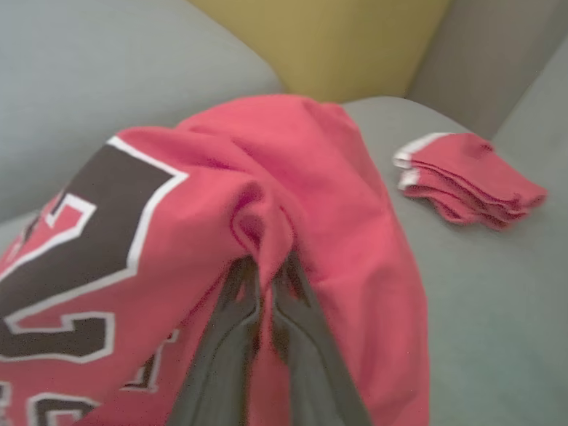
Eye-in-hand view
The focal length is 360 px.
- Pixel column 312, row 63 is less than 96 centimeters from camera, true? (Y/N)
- Y.
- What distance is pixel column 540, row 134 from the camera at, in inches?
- 37.6 inches.
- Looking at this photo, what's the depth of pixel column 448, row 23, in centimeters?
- 78.4 centimeters.
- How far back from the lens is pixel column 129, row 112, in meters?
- 0.529 meters.
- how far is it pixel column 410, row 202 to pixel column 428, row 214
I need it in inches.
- 1.0 inches.
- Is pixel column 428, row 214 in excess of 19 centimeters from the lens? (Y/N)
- Y.
